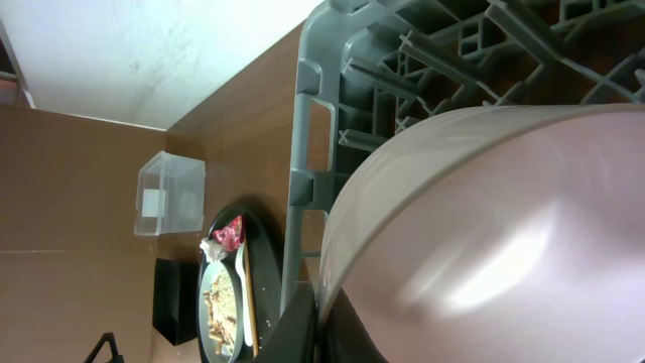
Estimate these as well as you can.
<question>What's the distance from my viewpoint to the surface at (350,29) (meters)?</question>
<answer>0.281 m</answer>
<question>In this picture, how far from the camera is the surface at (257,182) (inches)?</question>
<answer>21.7 in</answer>
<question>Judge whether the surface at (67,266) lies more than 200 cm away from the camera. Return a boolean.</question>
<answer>false</answer>
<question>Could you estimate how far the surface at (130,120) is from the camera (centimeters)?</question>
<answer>101.4 cm</answer>
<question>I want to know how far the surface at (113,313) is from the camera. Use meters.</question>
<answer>1.031 m</answer>
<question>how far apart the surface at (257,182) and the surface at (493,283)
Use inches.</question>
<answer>18.1 in</answer>
